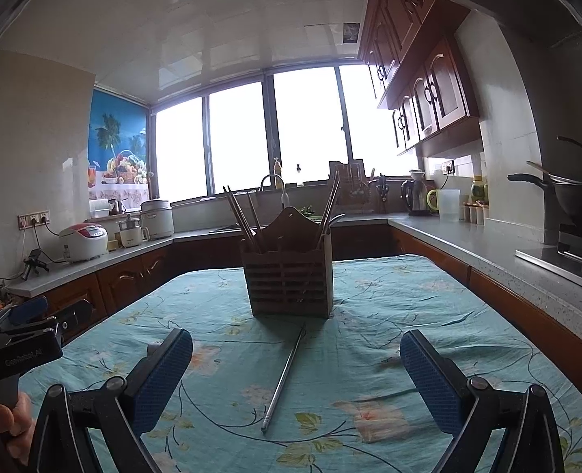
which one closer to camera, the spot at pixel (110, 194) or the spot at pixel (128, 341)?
The spot at pixel (128, 341).
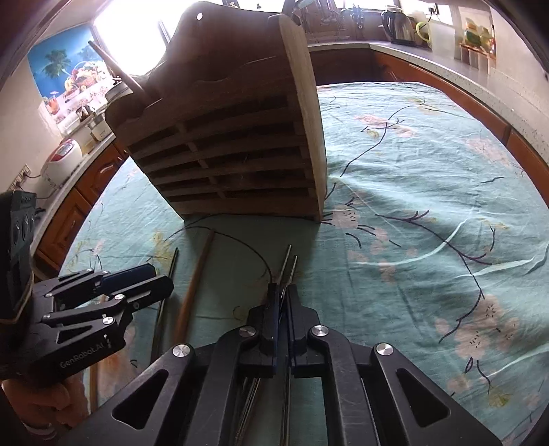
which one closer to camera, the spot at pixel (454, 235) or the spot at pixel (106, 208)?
The spot at pixel (454, 235).
